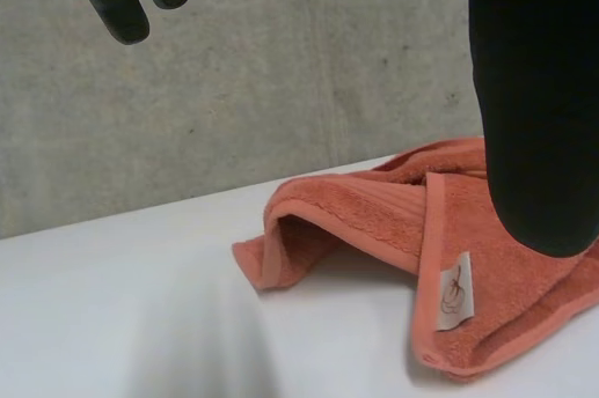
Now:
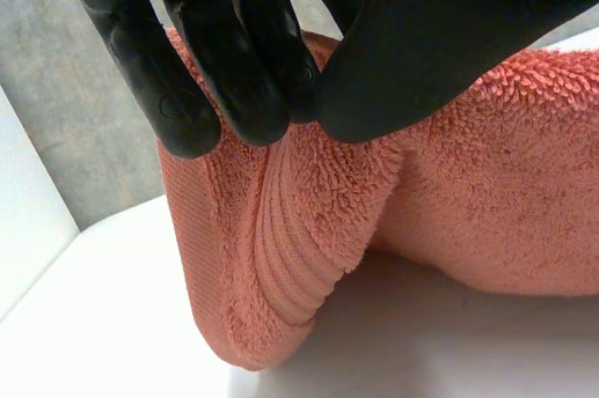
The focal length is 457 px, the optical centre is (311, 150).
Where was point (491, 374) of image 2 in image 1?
out of view
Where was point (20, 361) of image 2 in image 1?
out of view
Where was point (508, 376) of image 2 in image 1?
out of view
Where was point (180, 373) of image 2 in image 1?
out of view
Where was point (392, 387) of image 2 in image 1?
out of view
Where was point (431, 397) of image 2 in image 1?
out of view
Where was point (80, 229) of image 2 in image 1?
out of view
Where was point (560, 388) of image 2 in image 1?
out of view
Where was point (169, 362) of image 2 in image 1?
out of view
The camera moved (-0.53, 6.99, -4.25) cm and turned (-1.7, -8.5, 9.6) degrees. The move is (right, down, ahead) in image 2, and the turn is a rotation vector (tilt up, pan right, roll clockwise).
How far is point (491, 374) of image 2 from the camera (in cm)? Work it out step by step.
Match in image 1: out of view, so can't triangulate
Depth by eye ≈ 20.0 cm
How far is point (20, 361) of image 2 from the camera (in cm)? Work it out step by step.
Match in image 1: out of view, so can't triangulate
Depth by eye ≈ 37.1 cm
